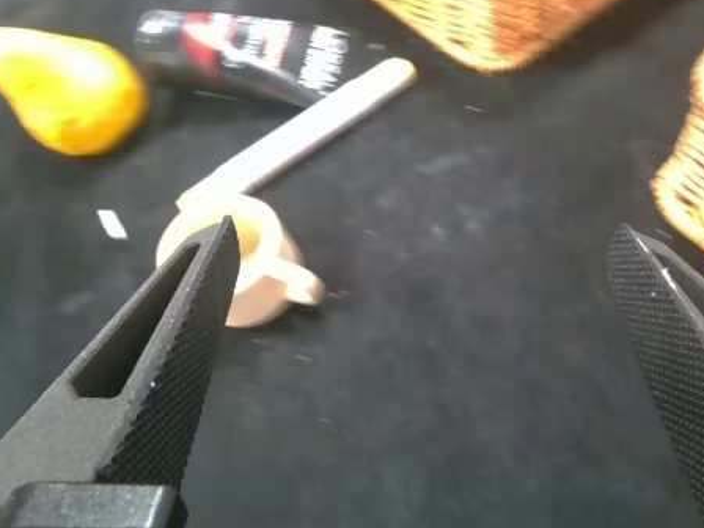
Operator: Point (656, 18) or point (423, 412): which one is nearer the camera?
Robot: point (423, 412)
Operator: Point (151, 139) or point (511, 206): which one is nearer the camera?
Robot: point (511, 206)
Operator: Point (44, 154) or point (525, 238): which one is nearer the camera?
Robot: point (525, 238)
Operator: What is the distance between the camera and point (390, 214)? (in inches)
Robot: 10.4 inches
